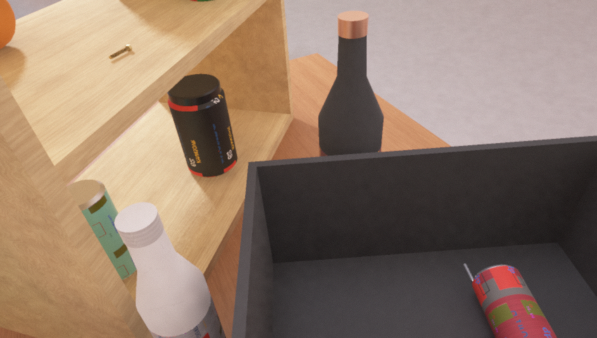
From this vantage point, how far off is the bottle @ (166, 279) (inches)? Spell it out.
Twelve inches.
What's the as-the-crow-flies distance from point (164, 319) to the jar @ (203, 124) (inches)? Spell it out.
Thirteen inches.
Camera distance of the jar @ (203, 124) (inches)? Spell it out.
Twenty-three inches.
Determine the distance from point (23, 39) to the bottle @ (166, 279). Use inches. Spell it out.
Fifteen inches.
